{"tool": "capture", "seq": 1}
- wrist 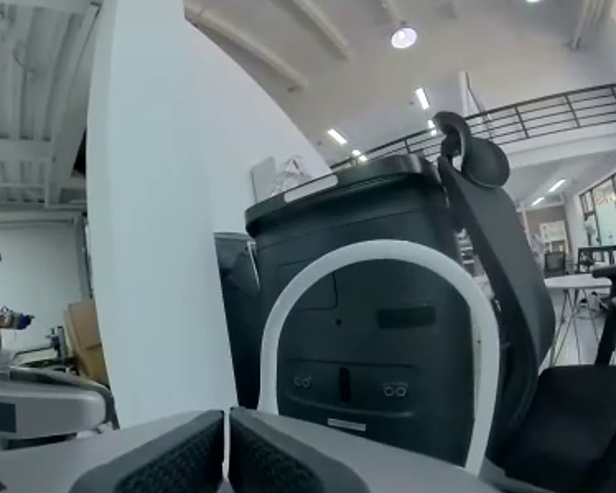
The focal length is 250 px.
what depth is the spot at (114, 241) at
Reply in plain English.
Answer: From where the picture was taken, the spot at (114, 241) is about 34.3 cm away.
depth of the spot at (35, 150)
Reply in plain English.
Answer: From the viewpoint of this photo, the spot at (35, 150) is 141.3 cm away.
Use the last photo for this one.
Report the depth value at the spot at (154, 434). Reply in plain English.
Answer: The spot at (154, 434) lies at roughly 5.9 cm from the camera.
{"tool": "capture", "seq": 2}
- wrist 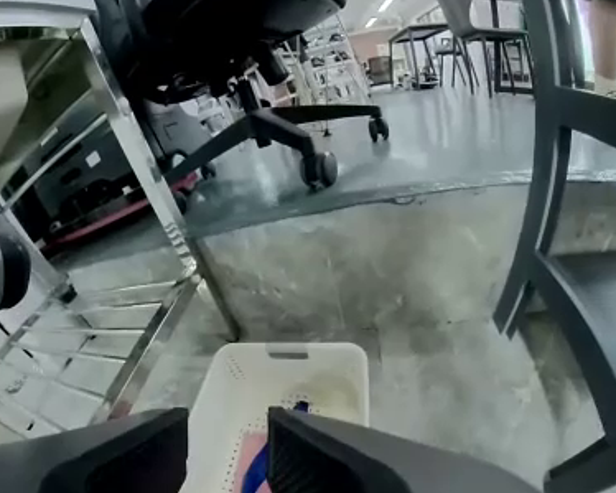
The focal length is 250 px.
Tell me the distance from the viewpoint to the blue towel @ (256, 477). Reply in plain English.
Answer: From the lens, the blue towel @ (256, 477) is about 30.5 cm away.
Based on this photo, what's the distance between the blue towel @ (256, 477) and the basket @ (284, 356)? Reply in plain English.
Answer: Going straight from the blue towel @ (256, 477) to the basket @ (284, 356) covers 21.8 cm.
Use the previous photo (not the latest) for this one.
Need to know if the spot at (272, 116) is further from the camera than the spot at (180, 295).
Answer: yes
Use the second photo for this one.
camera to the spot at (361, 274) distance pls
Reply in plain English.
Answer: The spot at (361, 274) is at a depth of 47.5 cm.
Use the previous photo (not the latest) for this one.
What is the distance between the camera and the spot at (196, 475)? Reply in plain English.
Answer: The camera depth at the spot at (196, 475) is 6.2 cm.
